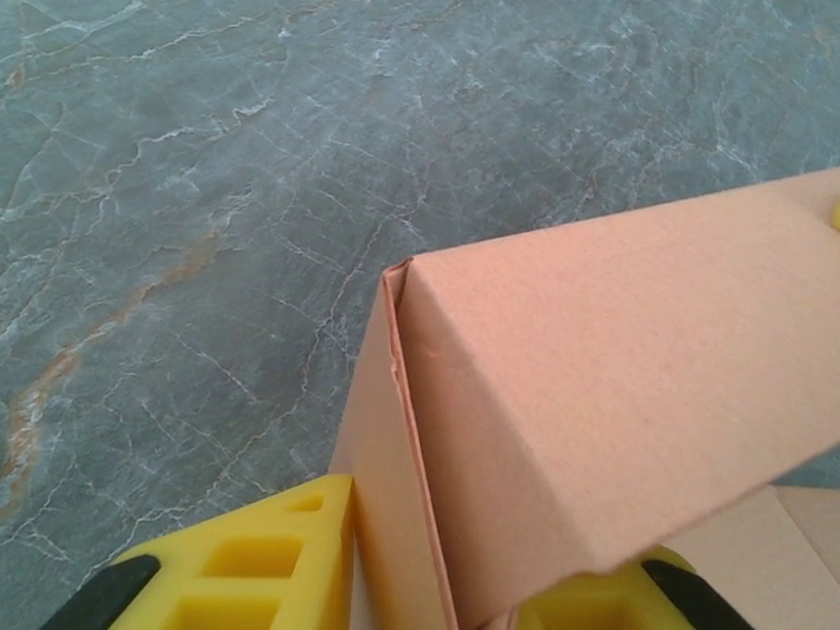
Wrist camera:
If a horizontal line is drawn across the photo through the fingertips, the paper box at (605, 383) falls above it.
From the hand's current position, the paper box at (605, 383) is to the right.
